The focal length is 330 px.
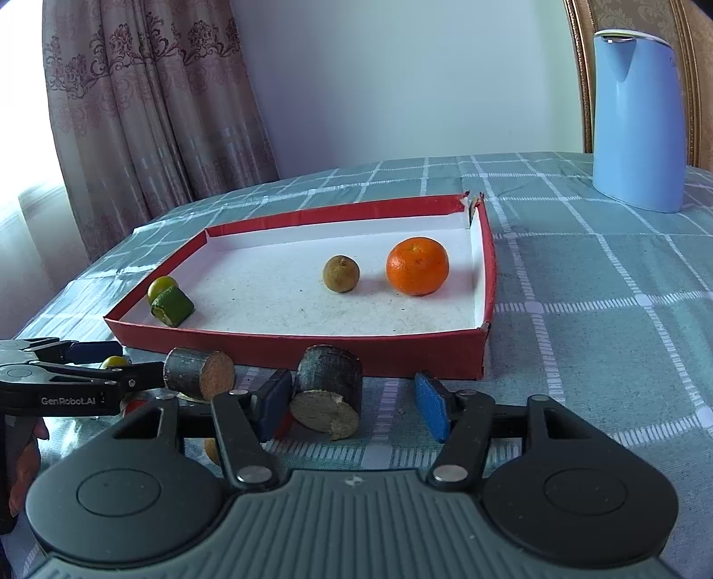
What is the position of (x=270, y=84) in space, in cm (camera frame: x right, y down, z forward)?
(-34.3, -87.5, 113.9)

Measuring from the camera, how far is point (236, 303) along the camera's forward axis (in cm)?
27.8

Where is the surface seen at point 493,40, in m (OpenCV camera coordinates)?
(0.422, -0.776, 0.714)

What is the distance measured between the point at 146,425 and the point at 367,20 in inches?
48.95

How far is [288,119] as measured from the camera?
1210 millimetres

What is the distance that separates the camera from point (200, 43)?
913 mm

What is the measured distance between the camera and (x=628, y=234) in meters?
0.239

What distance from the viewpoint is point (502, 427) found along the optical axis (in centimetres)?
8.4

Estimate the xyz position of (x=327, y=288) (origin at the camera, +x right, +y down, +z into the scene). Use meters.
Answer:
(-0.021, -0.007, 0.269)

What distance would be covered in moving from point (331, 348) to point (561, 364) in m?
0.125

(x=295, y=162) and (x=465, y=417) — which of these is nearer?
(x=465, y=417)

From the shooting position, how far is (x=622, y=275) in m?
0.198

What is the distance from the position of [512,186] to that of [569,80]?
0.709 meters

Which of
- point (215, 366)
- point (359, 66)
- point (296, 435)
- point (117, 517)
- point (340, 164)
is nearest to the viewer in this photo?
point (117, 517)

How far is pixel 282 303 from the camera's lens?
0.866ft

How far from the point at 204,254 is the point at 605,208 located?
49.0 centimetres

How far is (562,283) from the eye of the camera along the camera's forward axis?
0.210 meters

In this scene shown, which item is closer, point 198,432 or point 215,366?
point 198,432

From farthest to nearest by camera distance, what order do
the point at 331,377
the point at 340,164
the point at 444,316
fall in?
the point at 340,164, the point at 444,316, the point at 331,377

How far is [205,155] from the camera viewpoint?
103.1 cm

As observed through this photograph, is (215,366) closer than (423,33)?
Yes

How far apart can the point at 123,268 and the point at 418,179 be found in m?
0.495

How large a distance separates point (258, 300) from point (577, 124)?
103.0 centimetres
